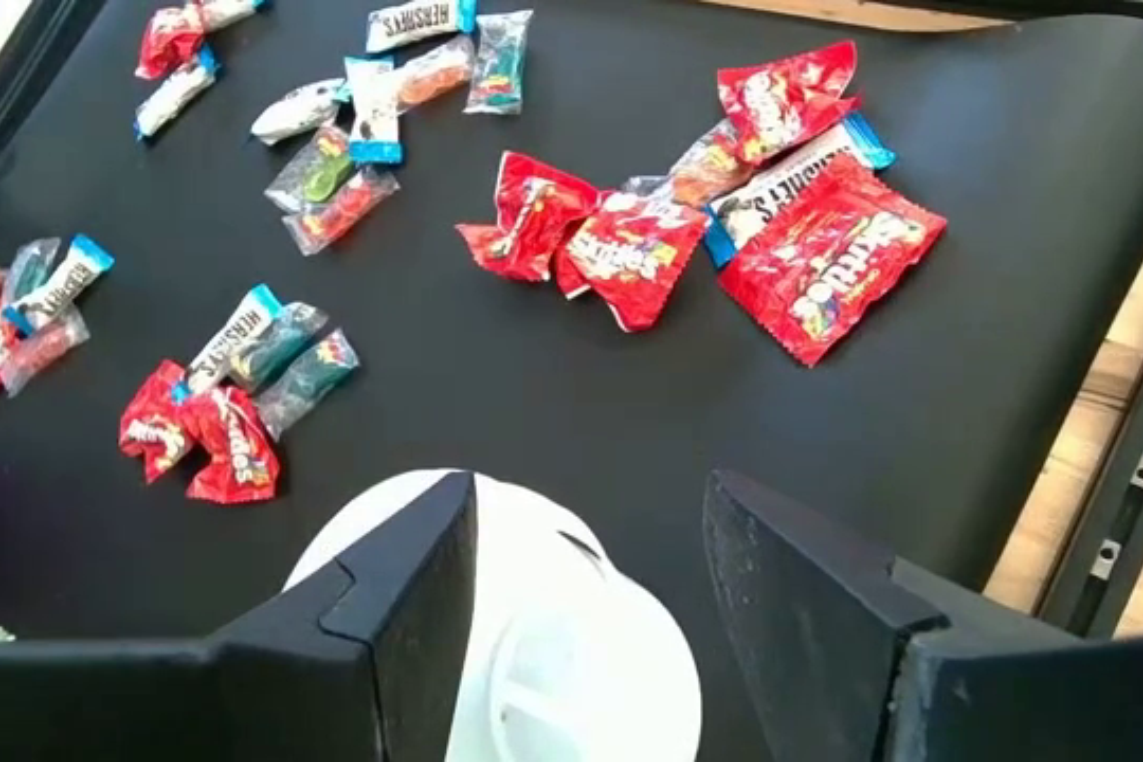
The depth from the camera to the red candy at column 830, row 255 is 30.9 centimetres.
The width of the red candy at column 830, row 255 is 8.1 centimetres.
